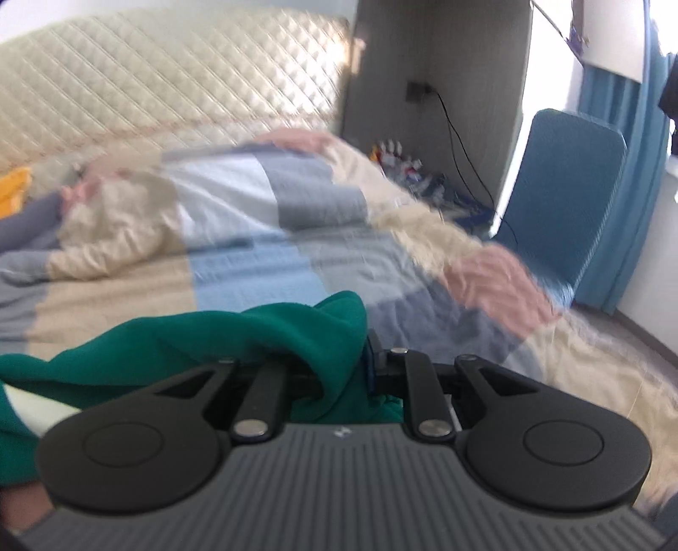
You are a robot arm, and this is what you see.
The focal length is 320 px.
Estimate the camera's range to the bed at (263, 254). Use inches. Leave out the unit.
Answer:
17.4
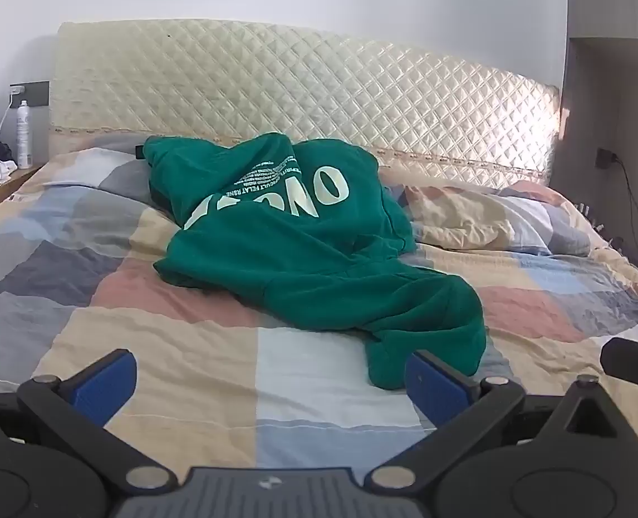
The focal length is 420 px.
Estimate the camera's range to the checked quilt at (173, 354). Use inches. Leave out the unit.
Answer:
19.7
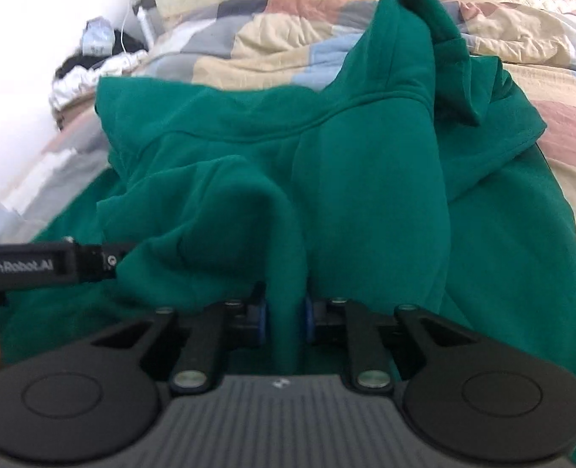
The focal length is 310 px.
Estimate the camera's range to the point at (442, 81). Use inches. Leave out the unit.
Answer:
8.6
